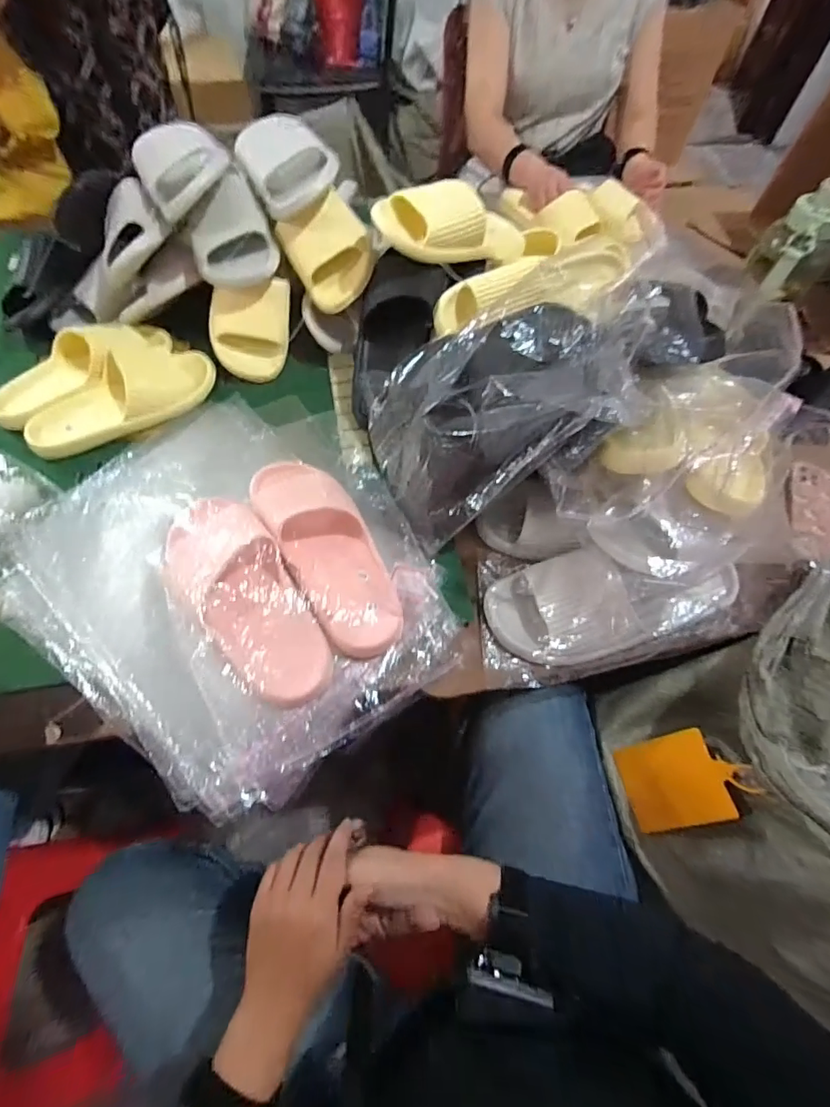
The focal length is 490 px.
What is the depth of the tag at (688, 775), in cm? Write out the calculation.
Edges: (627, 799), (749, 767)
Physical span across the view ≈ 13.5 cm
Span in pixels = √((749 - 627)² + (799 - 767)²) = 126 px
Distance from the camera = focal length · physical span / span in pixels = 490 · 13.5 / 126 = 52.5 cm
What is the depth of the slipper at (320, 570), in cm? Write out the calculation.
Edges: (275, 462), (385, 652)
Physical span across the view ≈ 24.1 cm
Span in pixels = √((385 - 275)² + (652 - 462)²) = 220 px
Distance from the camera = focal length · physical span / span in pixels = 490 · 24.1 / 220 = 53.7 cm
